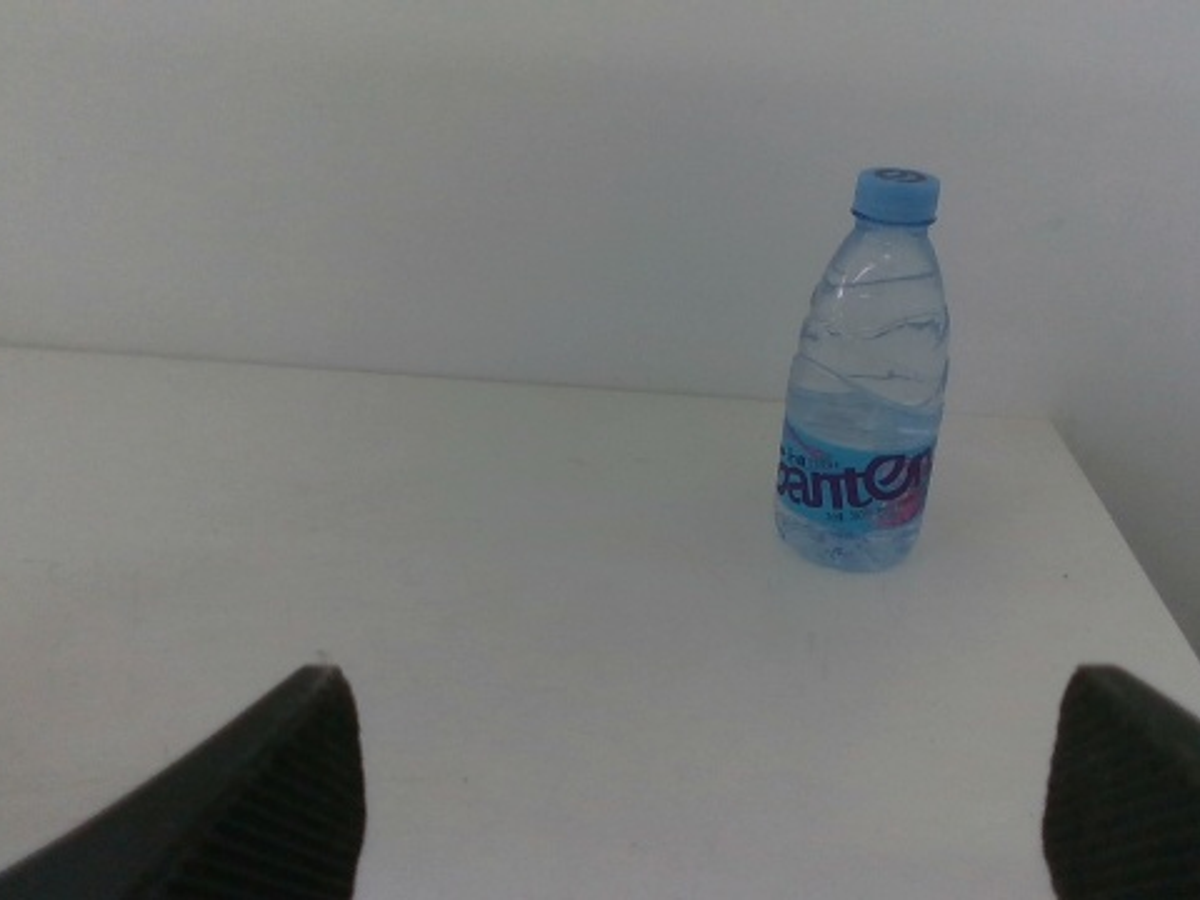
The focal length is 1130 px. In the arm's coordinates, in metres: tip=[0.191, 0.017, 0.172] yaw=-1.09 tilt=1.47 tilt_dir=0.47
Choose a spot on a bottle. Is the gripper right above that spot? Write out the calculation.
Bottle: at (866, 383)
Where the gripper would land: below the picture
Offset right in the picture ≈ 0.085 m
Offset up in the picture ≈ 0.321 m
Picture right, in the arm's axes = (cos(yaw), sin(yaw)) = (cos(-1.09), sin(-1.09)) = (0.462, -0.887)
Picture up, in the arm's axes = (-sin(yaw), cos(yaw)) = (0.887, 0.462)
Move = offset right · picture right + offset up · picture up = 0.085 · (0.462, -0.887) + 0.321 · (0.887, 0.462) = (0.324, 0.073) m
New position = tip + move = (0.191, 0.017) + (0.324, 0.073) = (0.515, 0.090) m
Distance to move = √(0.324² + 0.073²) = 0.332 m
Lined up (within 0.02 m)? 0.332 ≥ 0.02, so no
